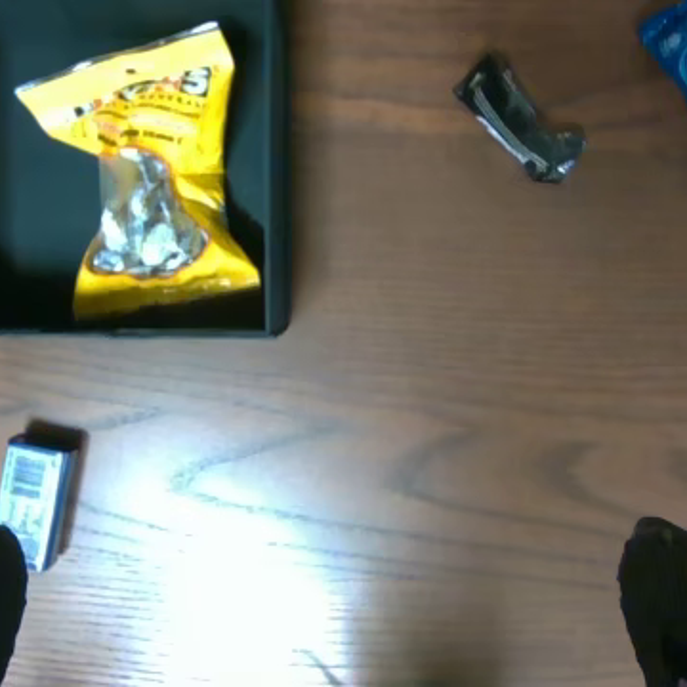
With x growing to the right, is centre_x minus the yellow candy bag near [134, 105]'s x greater than zero?
Yes.

To blur out the yellow candy bag near [134, 105] for privacy, which half of the image should I blur, right or left?
Left.

